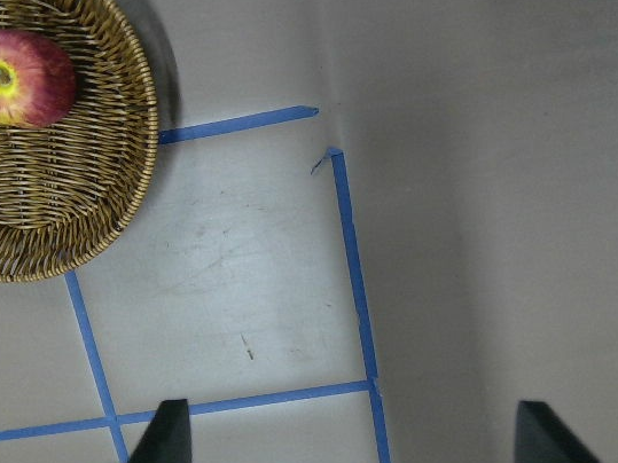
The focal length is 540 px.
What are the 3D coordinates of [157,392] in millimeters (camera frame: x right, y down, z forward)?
(-136, 145, 478)

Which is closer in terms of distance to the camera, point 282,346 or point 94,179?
point 94,179

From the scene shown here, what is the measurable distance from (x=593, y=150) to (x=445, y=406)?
246 millimetres

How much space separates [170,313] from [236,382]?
85 mm

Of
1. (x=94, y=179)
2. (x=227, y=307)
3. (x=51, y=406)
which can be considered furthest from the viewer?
(x=51, y=406)

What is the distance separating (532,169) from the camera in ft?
1.37

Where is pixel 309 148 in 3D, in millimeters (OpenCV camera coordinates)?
(0, -65, 419)

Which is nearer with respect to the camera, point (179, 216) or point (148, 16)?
point (148, 16)

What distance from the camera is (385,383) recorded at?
47.0 cm

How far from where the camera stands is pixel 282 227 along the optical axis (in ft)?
1.43

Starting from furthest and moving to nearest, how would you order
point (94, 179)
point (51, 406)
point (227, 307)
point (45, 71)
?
point (51, 406)
point (227, 307)
point (94, 179)
point (45, 71)

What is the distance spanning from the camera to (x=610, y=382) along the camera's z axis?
1.525 feet

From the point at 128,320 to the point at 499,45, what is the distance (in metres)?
0.37

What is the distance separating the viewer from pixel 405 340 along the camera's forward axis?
0.46 metres

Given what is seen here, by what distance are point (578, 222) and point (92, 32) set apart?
0.40m

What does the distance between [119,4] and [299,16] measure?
13.3 cm

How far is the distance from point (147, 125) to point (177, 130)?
0.04 metres

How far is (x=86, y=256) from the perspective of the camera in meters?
0.40

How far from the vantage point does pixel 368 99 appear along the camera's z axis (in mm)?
409

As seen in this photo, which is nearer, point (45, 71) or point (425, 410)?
point (45, 71)

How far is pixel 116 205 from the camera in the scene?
1.354 ft

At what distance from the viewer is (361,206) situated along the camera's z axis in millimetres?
430

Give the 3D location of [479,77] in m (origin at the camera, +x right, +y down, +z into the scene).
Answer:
(0.127, -0.115, 0.403)
